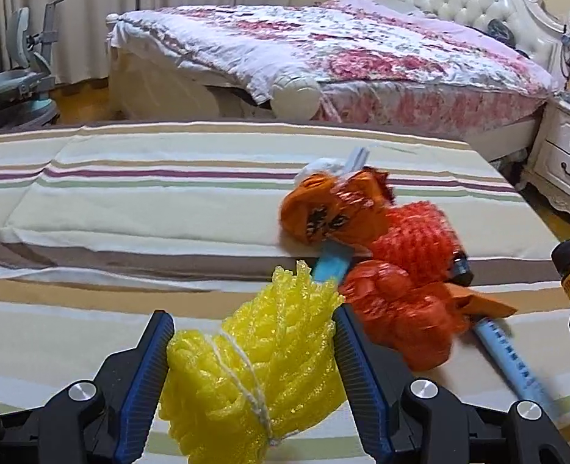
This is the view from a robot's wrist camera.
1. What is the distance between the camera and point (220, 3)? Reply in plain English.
From the viewpoint of this photo, point (220, 3) is 2619 millimeters away.
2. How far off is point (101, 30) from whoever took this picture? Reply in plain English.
Point (101, 30) has a depth from the camera of 2229 millimeters.
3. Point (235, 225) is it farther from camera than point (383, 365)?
Yes
